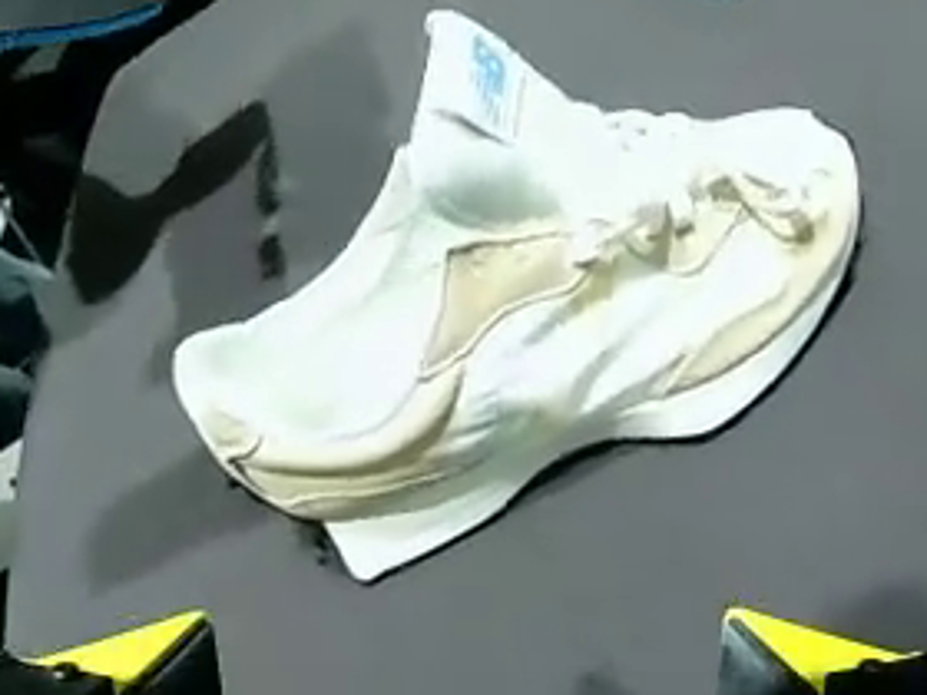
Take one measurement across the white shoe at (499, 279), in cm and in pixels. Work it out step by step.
Actual span ≈ 15.3 cm
Edge pixels: (382, 190), (701, 433)
Apparent span = √((701 - 382)² + (433 - 190)²) = 401 px
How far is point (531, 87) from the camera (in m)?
0.20
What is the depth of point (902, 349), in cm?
24.9
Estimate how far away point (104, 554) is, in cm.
37.3
